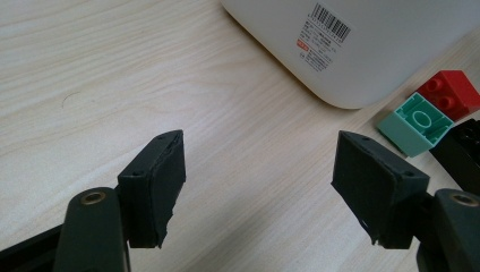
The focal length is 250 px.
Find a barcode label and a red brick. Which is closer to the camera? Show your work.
Barcode label: pixel (325, 34), depth ≈ 13.9 cm
Red brick: pixel (447, 93), depth ≈ 17.0 cm
Depths: 13.9 < 17.0
Closer to the camera: barcode label
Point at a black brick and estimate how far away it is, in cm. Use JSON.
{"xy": [466, 151], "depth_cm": 15.8}
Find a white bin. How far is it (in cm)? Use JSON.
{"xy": [363, 62], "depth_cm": 13.6}
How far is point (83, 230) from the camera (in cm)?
5.4
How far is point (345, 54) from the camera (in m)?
0.138
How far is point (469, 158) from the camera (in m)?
0.157
